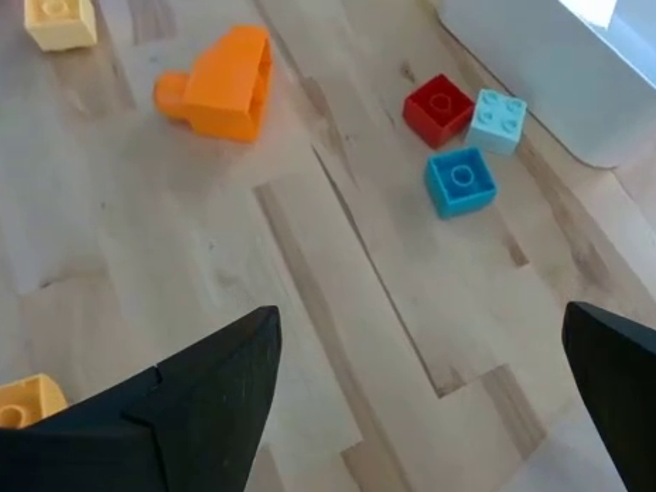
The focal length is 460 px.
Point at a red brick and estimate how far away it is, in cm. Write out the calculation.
Location: (437, 109)
Endpoints: (415, 132), (458, 89)
Size in the image = √((458 − 415)² + (132 − 89)²) = 61 px
Physical size ≈ 3.8 cm
Distance from the camera = focal length × physical size ÷ size in the image = 460 × 3.8 ÷ 61 = 28.7 cm
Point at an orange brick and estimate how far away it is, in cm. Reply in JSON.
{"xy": [219, 85], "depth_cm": 26.0}
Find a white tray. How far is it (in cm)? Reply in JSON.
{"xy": [604, 105], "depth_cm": 26.1}
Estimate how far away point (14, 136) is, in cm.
26.8
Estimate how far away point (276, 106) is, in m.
0.295
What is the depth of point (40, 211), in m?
0.254
